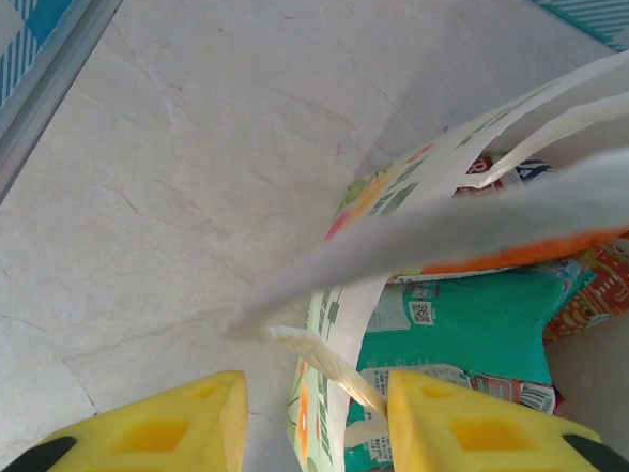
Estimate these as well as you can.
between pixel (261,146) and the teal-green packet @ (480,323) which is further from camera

pixel (261,146)

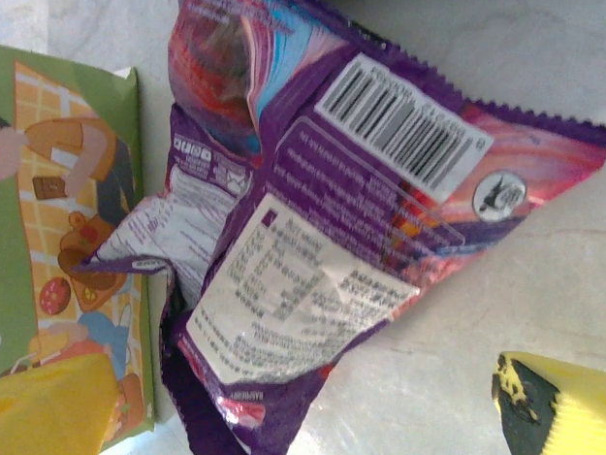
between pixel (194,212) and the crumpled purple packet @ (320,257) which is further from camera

pixel (194,212)

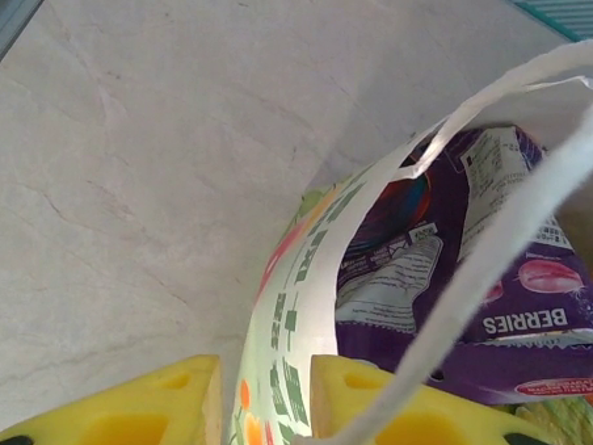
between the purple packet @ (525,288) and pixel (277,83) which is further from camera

pixel (277,83)

